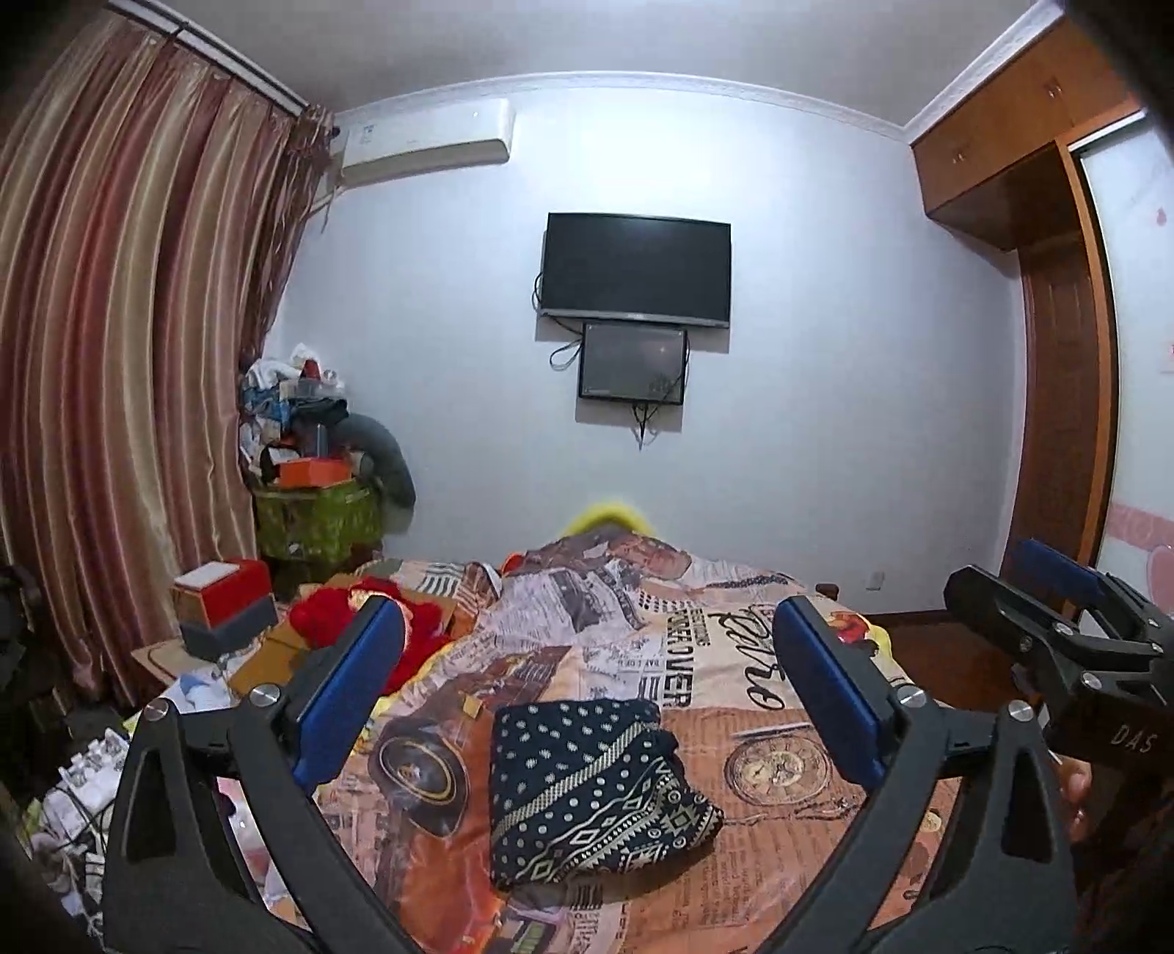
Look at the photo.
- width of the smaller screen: 0.41 m
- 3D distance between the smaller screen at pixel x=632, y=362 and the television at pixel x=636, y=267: 0.38 m
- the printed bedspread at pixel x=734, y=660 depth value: 0.63 m
